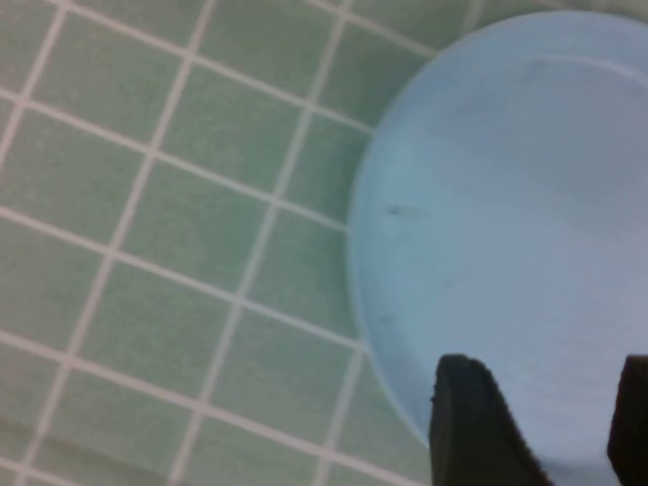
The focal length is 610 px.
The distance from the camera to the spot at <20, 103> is 238mm.
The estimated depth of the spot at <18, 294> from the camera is 229mm.
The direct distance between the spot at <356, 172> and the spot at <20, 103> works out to 132mm.
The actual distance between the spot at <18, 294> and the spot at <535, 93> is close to 221mm.
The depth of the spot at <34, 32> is 242mm.
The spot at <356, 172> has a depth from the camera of 247mm.
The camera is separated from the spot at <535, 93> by 263mm.
